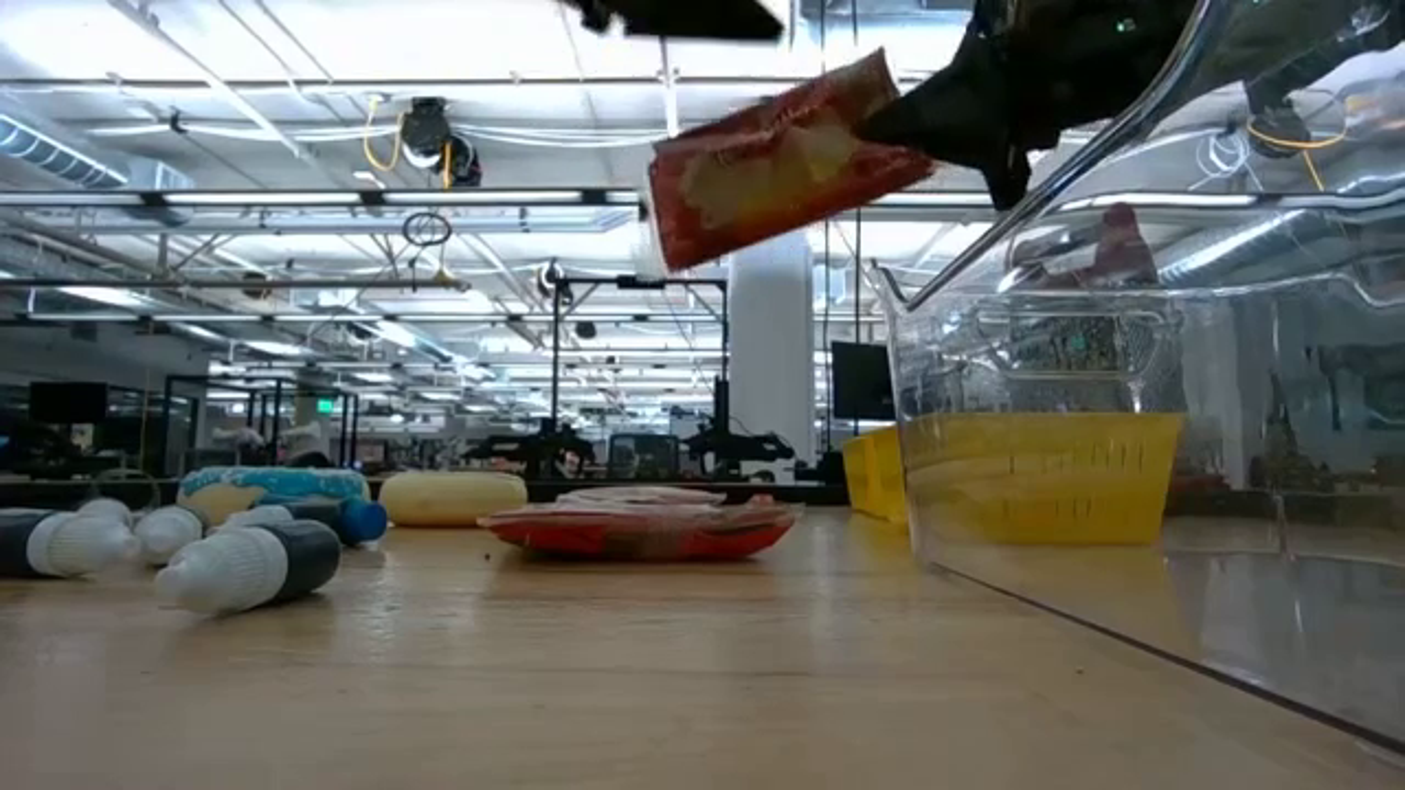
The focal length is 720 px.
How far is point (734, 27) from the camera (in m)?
0.352
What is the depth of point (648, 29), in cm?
33.3
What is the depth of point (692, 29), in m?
0.343
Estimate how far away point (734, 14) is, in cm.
34.8
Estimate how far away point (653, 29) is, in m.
0.334
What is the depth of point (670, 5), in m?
0.336
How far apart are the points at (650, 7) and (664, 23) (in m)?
0.017
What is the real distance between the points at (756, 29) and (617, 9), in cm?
9.3
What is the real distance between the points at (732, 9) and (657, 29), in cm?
4.1
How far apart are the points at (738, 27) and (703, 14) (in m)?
0.020
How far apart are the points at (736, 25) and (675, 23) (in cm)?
3.3
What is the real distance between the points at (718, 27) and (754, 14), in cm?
2.0
